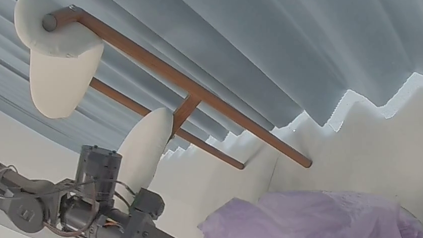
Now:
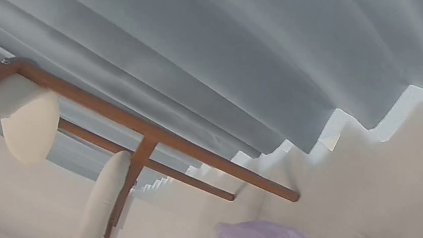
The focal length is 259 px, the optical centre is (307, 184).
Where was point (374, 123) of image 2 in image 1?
[383, 101]
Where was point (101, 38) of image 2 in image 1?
[146, 4]
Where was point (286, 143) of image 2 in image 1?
[303, 115]
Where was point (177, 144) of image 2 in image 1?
[217, 104]
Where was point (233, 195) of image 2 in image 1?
[243, 165]
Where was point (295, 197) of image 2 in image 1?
[308, 163]
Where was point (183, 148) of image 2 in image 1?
[222, 109]
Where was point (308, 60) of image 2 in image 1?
[338, 43]
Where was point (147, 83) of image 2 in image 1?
[181, 51]
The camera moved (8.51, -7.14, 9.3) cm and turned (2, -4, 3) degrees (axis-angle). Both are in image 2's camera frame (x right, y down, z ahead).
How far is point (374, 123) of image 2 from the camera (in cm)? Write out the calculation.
Same point in image 1: (383, 101)
Lens distortion: small
With the camera's turn undone = (383, 101) rotated by (-2, 4, -3) degrees = (398, 105)
Parallax in x = 398 - 374 = 24 px
Pixels from centre = 398 - 307 = 91 px
Depth = (focal length × move right - pixels from centre × move ahead) / parallax = (259 × 8.51 - 91 × 9.3) / 24 = (2204.09 - 846.3) / 24 = 1357.79 / 24 = 56.6 cm
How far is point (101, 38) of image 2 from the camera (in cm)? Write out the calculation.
Same point in image 1: (146, 4)
Lens distortion: too large to triangulate
Depth by eye ≈ 44.0 cm
